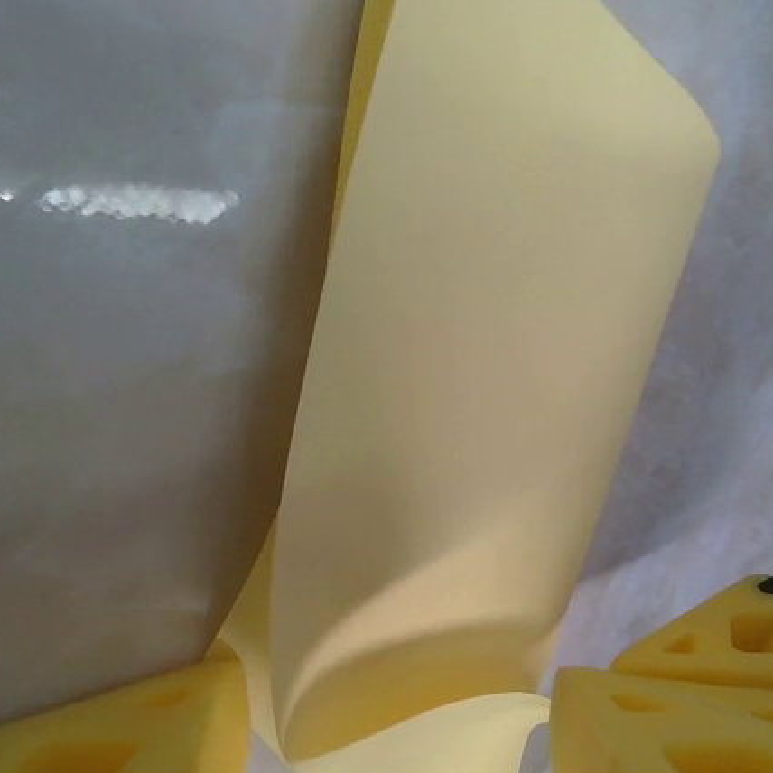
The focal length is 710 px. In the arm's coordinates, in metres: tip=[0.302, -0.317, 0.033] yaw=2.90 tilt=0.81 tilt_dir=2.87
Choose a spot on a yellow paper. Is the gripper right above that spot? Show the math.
Yellow paper: at (528, 163)
Spot straight below the gripper: (318, 637)
Error right in the picture ≈ 0.041 m
Error up in the picture ≈ 0.062 m
Picture right, in the arm's axes = (cos(yaw), sin(yaw)) = (cos(2.90), sin(2.90)) = (-0.971, 0.239)
Picture up, in the arm's axes = (-sin(yaw), cos(yaw)) = (-0.239, -0.971)
Move = error right · picture right + error up · picture up = 0.041 · (-0.971, 0.239) + 0.062 · (-0.239, -0.971) = (-0.055, -0.050) m
New position = tip + move = (0.302, -0.317) + (-0.055, -0.050) = (0.247, -0.367) m
Distance to move = √((-0.055)² + (-0.050)²) = 0.074 m
Lined up (within 0.02 m)? 0.074 ≥ 0.02, so no
